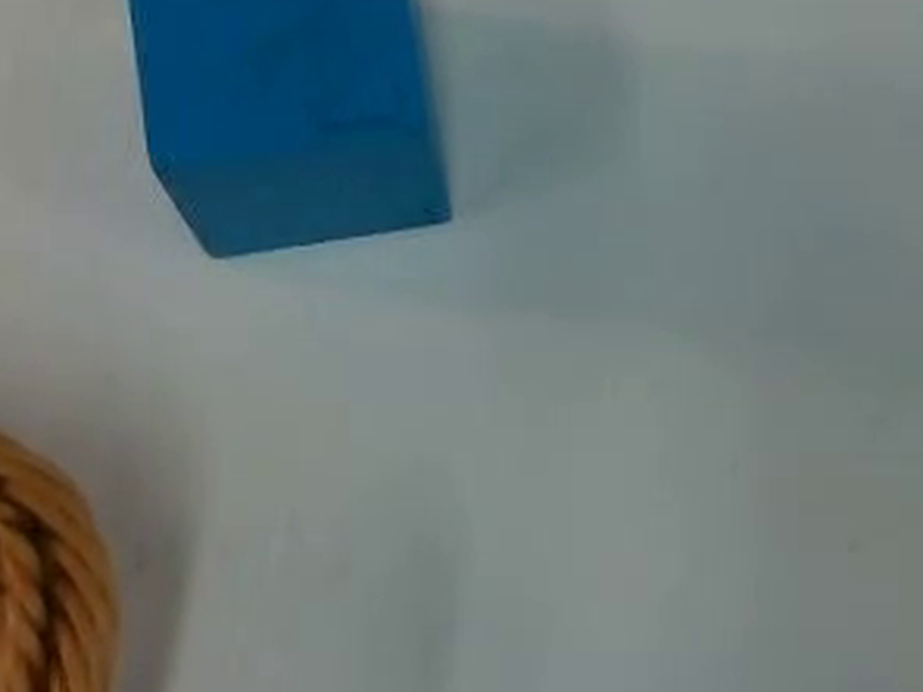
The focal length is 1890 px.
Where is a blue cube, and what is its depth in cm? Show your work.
Position in the image: (282, 57)
Opposite edges: (140, 89), (426, 44)
Span in the image = sqrt((426 - 140)^2 + (89 - 44)^2) = 290 px
Real span: about 5.1 cm
Depth = focal length * real span / span in the image = 1890 * 5.1 / 290 = 33.2 cm
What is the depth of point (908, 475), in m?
0.366
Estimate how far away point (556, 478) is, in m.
0.367
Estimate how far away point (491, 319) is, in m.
0.376
